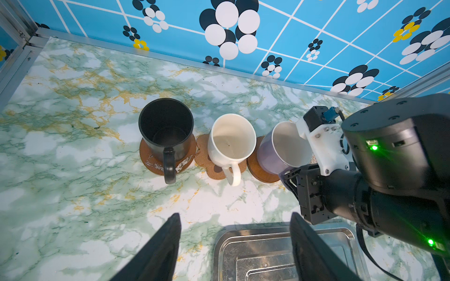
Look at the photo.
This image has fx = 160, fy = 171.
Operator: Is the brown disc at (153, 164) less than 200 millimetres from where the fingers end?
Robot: no
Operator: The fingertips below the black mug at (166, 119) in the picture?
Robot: yes
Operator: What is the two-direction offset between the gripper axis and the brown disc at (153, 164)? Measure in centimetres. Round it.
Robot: 15 centimetres to the left; 10 centimetres down
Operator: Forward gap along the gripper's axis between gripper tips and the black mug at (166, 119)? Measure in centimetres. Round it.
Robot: 22 centimetres
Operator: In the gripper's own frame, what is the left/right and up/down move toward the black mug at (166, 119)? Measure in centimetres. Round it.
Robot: 13 centimetres to the left; 3 centimetres down
